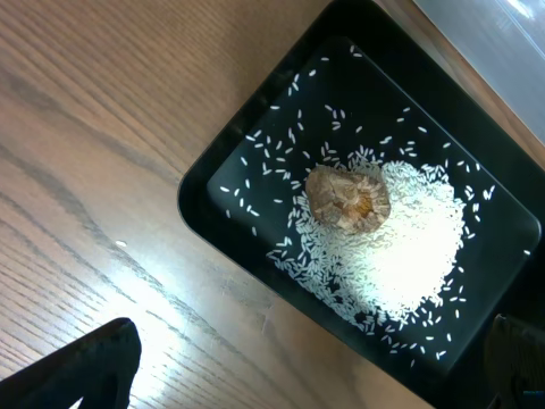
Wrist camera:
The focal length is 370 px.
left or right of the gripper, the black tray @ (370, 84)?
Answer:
right
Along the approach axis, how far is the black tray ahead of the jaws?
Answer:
0.223 metres
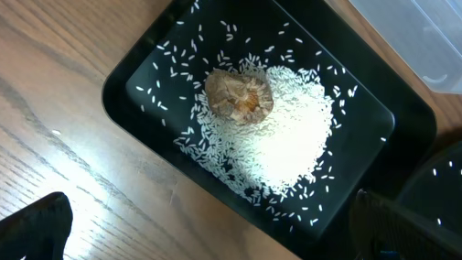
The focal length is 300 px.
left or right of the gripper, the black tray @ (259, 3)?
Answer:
right
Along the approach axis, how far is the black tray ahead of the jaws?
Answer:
0.224 metres
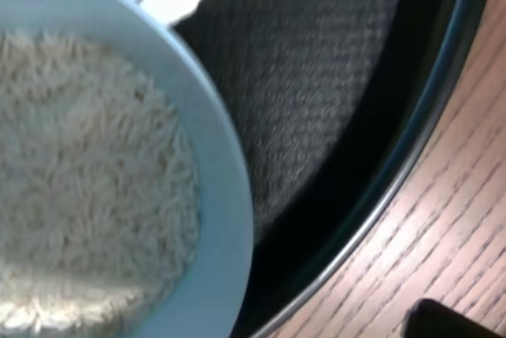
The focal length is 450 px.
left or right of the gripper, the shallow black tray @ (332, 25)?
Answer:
right
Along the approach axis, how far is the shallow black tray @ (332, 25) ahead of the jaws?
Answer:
0.069 metres
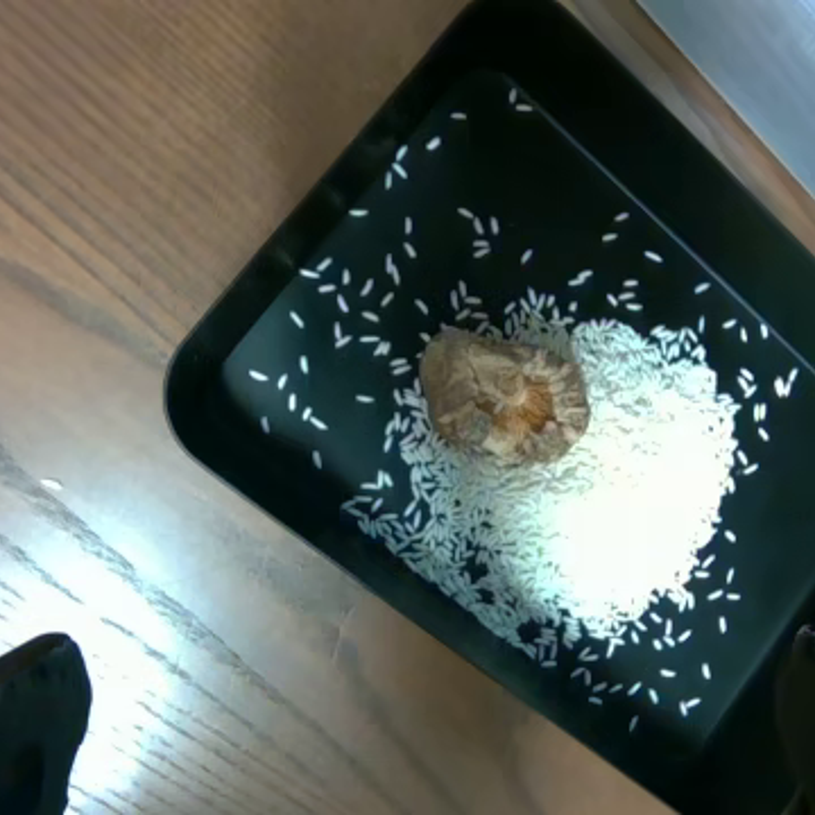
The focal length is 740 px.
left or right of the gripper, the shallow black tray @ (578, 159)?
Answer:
right
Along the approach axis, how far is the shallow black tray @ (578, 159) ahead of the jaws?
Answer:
0.224 metres
